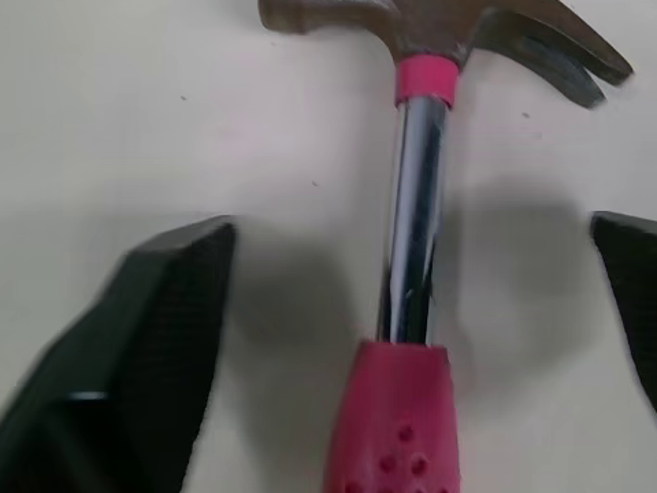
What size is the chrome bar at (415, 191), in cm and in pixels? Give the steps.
Real span ~ 4.4 cm
Edge pixels: (402, 341), (424, 97)
Apparent span = sqrt((424 - 402)**2 + (341 - 97)**2) = 245 px
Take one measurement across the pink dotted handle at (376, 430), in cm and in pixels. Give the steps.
Real span ~ 1.9 cm
Edge pixels: (334, 430), (455, 430)
Apparent span = 455 - 334 = 121 px
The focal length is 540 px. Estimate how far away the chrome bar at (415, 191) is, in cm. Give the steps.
Distance from the camera = focal length * real span / apparent span = 540 * 4.4 / 245 = 9.7 cm
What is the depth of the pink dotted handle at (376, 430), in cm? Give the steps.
Distance from the camera = focal length * real span / apparent span = 540 * 1.9 / 121 = 8.5 cm
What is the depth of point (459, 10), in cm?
10.2
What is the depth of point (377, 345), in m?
0.088
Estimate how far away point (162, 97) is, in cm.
10.6
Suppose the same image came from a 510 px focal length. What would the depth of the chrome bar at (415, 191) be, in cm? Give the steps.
Distance from the camera = focal length * real span / apparent span = 510 * 4.4 / 245 = 9.2 cm
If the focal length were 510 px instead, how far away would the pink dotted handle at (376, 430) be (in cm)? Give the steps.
Distance from the camera = focal length * real span / apparent span = 510 * 1.9 / 121 = 8.0 cm
